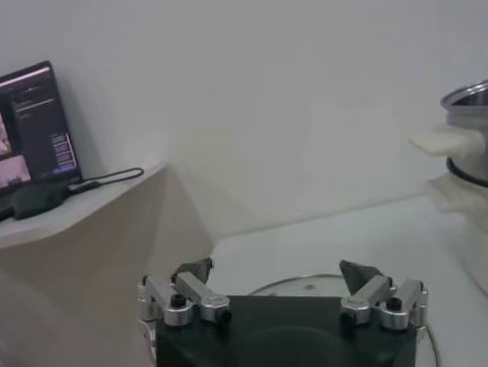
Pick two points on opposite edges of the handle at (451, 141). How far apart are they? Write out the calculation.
True size ≈ 7.6 cm
Edge pixels: (409, 139), (485, 144)
Size in the image = sqrt((485 - 409)^2 + (144 - 139)^2) = 76 px
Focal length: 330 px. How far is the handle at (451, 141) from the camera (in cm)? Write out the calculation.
Distance from the camera = focal length * true size / size in the image = 330 * 7.6 / 76 = 33.0 cm
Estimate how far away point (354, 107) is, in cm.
64.0
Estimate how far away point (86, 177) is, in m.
0.75
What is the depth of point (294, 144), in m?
0.67
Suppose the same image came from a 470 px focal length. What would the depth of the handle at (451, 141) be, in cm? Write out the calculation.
Distance from the camera = focal length * true size / size in the image = 470 * 7.6 / 76 = 47.0 cm
